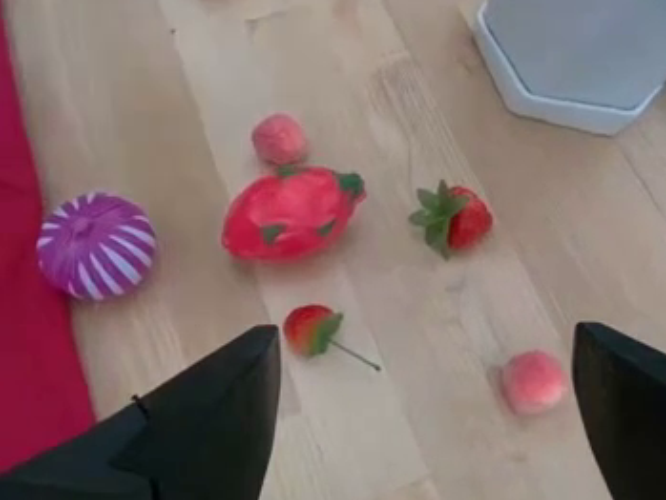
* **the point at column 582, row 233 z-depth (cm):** 35.0
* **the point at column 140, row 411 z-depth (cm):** 7.3
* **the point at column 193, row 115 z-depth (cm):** 37.7
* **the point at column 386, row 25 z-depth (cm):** 40.8
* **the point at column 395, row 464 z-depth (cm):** 29.9
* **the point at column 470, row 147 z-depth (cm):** 37.1
